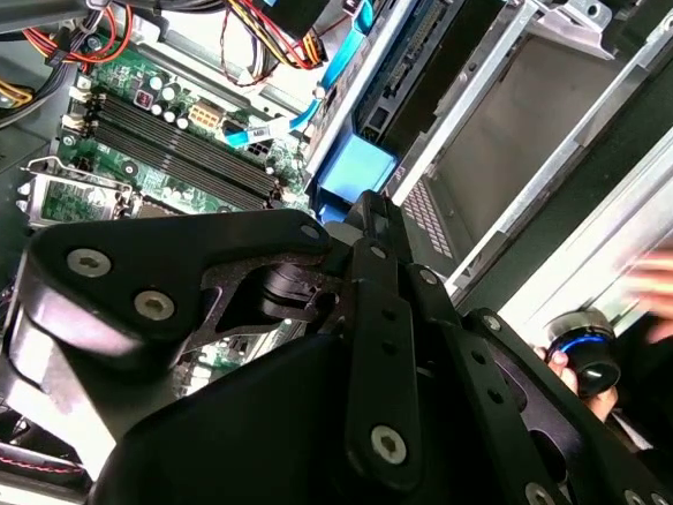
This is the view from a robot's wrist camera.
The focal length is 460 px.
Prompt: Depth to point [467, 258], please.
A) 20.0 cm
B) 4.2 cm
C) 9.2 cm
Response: A

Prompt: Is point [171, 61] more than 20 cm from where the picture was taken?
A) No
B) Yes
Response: B

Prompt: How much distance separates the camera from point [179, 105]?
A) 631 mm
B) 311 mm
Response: B

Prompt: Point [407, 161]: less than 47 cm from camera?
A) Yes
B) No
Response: A

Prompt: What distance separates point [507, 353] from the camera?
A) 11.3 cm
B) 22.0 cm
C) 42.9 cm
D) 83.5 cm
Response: A

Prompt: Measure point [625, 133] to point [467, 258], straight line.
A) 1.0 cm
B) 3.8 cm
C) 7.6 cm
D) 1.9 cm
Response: C

